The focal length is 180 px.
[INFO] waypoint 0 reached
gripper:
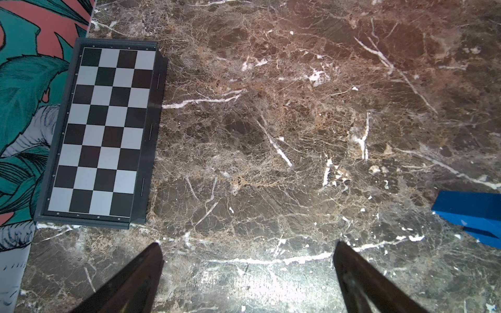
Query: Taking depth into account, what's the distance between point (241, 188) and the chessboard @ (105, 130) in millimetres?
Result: 203
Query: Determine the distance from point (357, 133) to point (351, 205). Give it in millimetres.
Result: 102
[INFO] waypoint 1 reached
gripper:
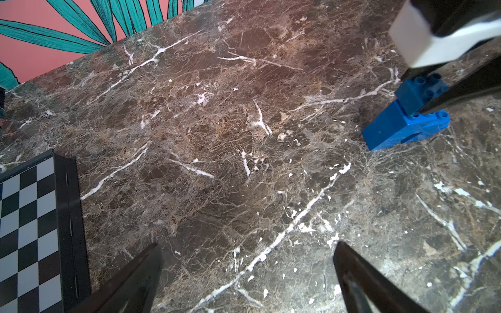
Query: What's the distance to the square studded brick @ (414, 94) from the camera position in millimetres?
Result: 173
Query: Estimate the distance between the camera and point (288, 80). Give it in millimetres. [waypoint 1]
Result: 319
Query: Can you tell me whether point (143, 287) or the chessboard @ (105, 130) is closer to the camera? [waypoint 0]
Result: point (143, 287)
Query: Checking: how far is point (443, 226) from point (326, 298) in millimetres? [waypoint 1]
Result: 171
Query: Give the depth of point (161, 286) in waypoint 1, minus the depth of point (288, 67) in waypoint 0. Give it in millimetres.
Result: -58
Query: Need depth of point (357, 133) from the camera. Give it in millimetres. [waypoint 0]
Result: 271
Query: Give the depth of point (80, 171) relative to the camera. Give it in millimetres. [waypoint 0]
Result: 234
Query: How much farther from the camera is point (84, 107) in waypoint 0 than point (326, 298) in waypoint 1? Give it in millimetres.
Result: 39
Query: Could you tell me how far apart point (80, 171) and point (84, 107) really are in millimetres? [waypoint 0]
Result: 85
